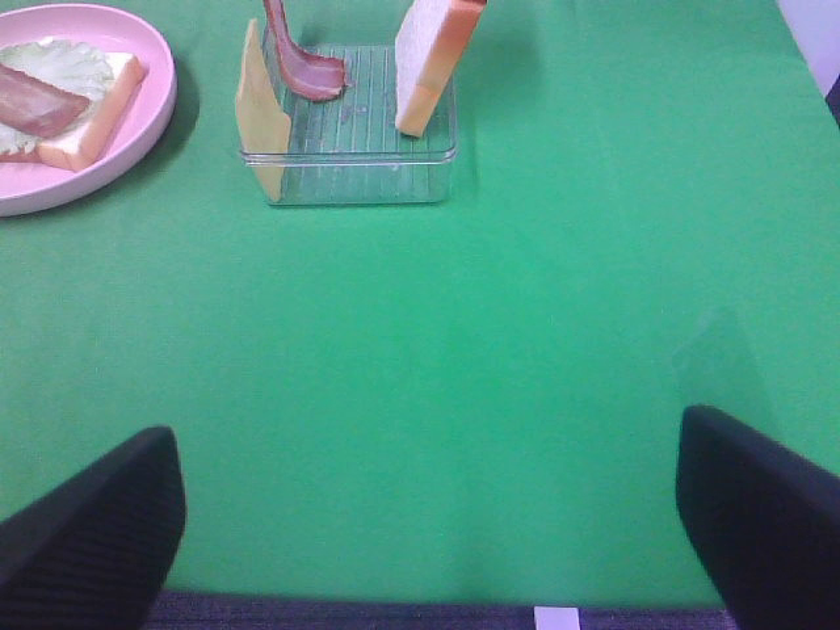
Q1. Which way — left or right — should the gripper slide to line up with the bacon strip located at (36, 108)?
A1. left

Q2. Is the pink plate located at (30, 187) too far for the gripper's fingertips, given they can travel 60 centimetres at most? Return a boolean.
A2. false

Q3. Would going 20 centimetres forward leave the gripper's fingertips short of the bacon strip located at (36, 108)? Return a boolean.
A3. true

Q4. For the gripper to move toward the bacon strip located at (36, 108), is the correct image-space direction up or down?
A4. up

